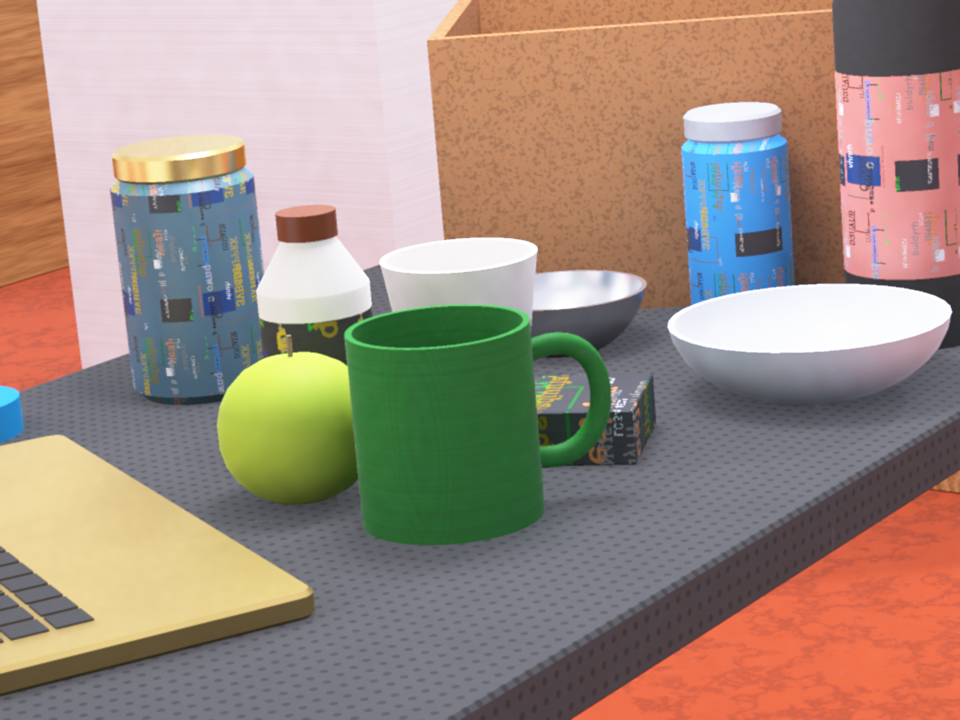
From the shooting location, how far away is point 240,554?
1.10 m

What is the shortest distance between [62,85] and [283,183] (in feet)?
1.17

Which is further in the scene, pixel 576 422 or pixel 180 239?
pixel 180 239

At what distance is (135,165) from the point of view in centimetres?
137.2

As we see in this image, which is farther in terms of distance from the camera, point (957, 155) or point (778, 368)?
point (957, 155)

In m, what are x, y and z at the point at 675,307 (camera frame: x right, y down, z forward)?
(0.117, -0.031, 1.532)

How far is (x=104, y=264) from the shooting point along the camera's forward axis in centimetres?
318.0

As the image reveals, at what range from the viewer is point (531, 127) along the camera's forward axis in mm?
1513

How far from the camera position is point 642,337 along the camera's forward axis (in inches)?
57.72

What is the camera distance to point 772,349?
137.2 cm

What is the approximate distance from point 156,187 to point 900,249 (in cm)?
40.0

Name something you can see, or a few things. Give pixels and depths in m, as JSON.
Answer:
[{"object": "bowl", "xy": [810, 329], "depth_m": 1.379}]

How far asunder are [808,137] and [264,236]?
157.6cm

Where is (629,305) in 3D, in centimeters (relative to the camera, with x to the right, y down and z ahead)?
(8.3, -3.0, 142.1)

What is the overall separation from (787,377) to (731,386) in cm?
3.7

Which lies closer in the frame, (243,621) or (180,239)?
(243,621)

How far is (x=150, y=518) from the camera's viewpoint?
1.16 m

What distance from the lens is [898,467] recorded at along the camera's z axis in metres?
1.21
